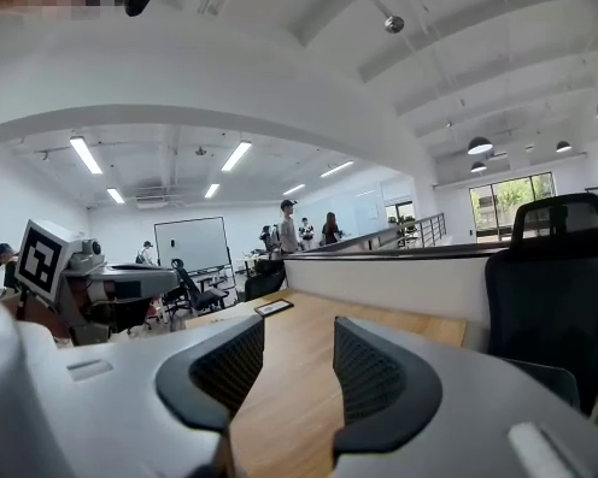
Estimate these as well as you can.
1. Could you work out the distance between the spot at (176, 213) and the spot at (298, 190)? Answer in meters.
4.21 metres
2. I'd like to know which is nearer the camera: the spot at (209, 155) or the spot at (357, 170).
The spot at (209, 155)
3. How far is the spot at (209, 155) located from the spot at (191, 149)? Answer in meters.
0.54 metres
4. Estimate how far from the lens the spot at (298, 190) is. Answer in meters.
6.11 metres
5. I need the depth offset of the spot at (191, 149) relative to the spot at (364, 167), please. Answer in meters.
-1.80 metres
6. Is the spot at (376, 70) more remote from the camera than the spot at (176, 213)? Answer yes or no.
No
